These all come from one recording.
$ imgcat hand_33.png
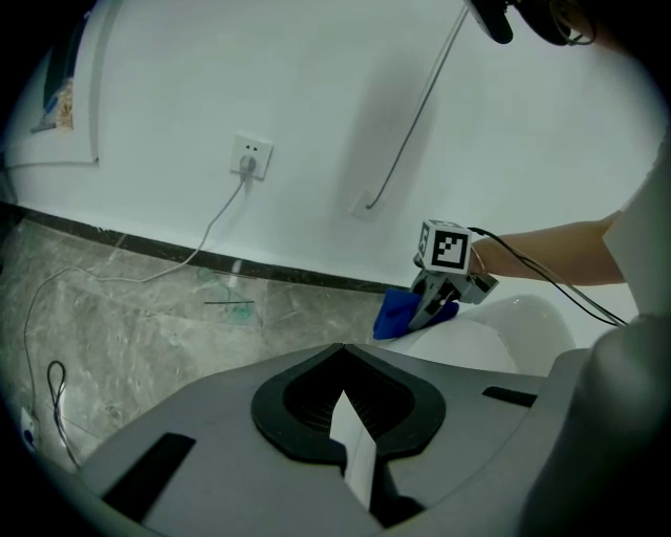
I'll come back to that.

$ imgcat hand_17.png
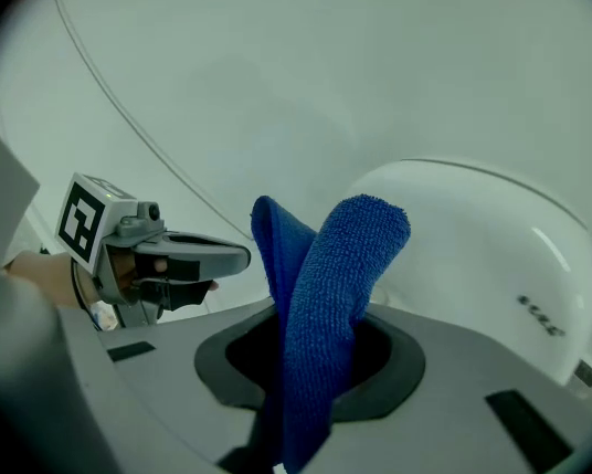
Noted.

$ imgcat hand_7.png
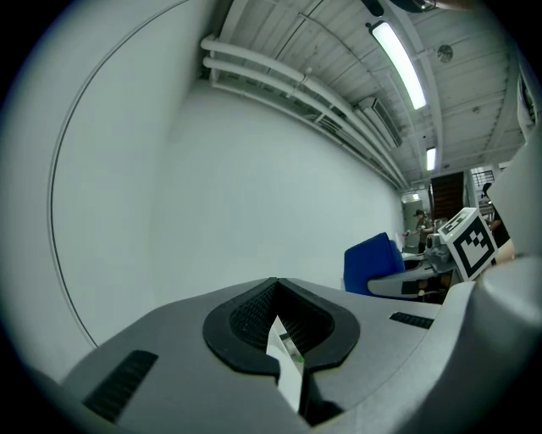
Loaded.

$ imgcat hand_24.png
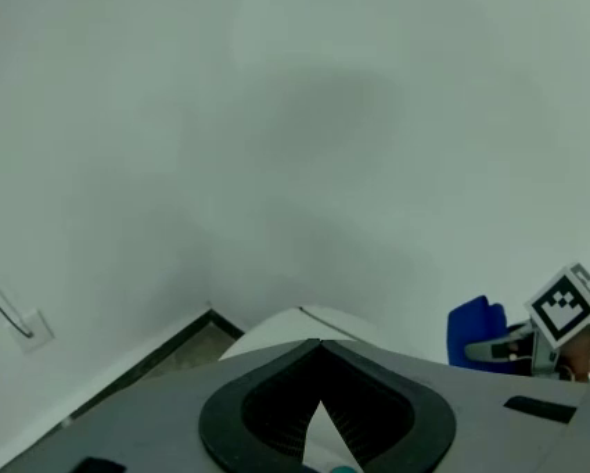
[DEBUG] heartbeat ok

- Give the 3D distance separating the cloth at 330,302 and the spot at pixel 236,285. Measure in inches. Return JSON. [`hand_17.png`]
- {"result_in": 32.5}
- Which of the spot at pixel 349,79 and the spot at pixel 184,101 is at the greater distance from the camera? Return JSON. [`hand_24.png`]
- {"result": "spot at pixel 184,101"}
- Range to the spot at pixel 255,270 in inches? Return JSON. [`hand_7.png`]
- {"result_in": 37.6}
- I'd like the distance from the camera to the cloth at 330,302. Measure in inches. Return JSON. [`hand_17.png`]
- {"result_in": 2.6}
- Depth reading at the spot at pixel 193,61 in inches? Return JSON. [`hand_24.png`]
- {"result_in": 17.3}
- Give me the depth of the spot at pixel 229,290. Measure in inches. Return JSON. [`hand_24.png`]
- {"result_in": 31.1}
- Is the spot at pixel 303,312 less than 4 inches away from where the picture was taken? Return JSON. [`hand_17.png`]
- {"result": true}
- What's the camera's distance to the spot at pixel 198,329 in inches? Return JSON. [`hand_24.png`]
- {"result_in": 34.0}
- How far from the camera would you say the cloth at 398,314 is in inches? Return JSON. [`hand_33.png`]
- {"result_in": 10.7}
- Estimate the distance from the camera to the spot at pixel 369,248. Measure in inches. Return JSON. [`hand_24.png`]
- {"result_in": 19.7}
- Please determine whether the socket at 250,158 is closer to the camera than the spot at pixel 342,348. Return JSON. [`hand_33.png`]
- {"result": false}
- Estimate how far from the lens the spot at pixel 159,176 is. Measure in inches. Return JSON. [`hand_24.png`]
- {"result_in": 19.8}
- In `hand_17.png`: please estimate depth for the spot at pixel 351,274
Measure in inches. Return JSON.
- {"result_in": 2.7}
